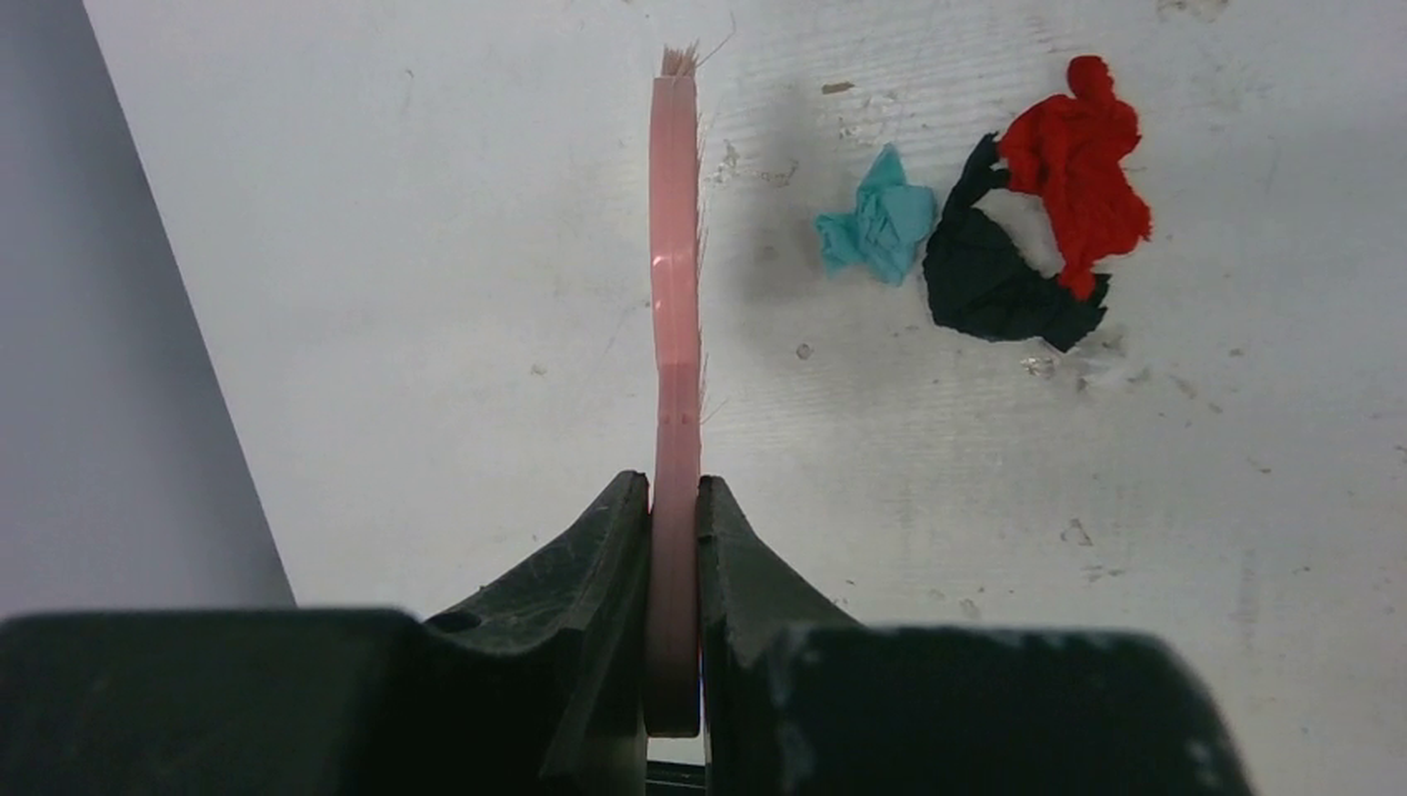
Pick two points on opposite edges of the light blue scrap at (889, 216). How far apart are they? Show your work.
True span ≈ 4.5 cm
Endpoints: (840, 269), (920, 185)
Span in the image = sqrt((920 - 840)^2 + (269 - 185)^2) = 116 px
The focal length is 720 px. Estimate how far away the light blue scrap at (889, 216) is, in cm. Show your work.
Distance = focal length * true span / span in the image = 720 * 4.5 / 116 = 27.9 cm
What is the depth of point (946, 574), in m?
0.335
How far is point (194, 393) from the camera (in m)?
0.461
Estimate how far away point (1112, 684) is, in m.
0.032
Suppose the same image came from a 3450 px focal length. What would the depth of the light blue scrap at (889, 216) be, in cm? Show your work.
Distance = focal length * true span / span in the image = 3450 * 4.5 / 116 = 133.8 cm
